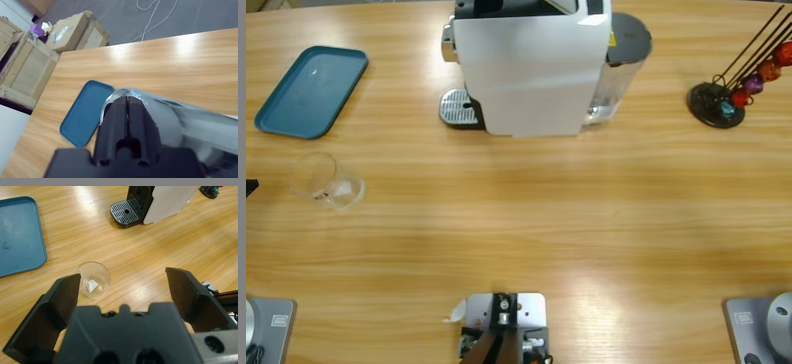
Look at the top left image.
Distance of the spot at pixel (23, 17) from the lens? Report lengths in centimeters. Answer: 379.9 centimeters or so.
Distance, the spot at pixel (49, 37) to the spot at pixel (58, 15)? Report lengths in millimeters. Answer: They're about 2492 millimeters apart.
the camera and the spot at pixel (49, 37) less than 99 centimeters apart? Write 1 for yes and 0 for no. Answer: 0
